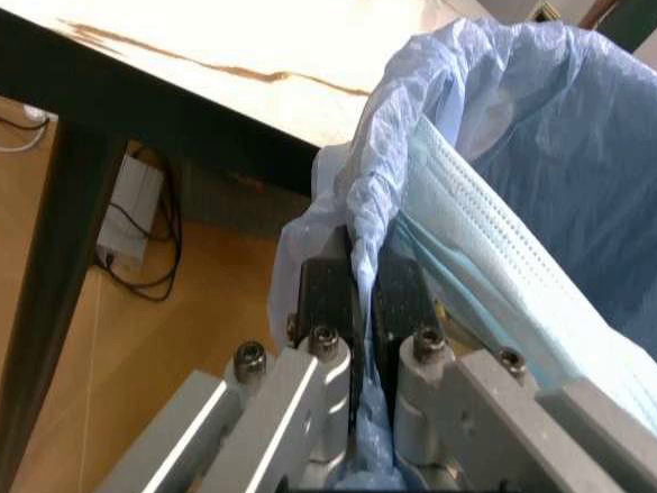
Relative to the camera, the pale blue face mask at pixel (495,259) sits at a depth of 12.8 cm.
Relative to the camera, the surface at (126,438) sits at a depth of 76.9 cm.
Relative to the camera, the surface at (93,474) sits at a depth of 71.1 cm.
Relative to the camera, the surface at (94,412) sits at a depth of 75.8 cm.
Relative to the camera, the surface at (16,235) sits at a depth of 82.1 cm.
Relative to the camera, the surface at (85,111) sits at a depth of 18.6 cm.
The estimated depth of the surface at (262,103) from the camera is 21.9 cm.
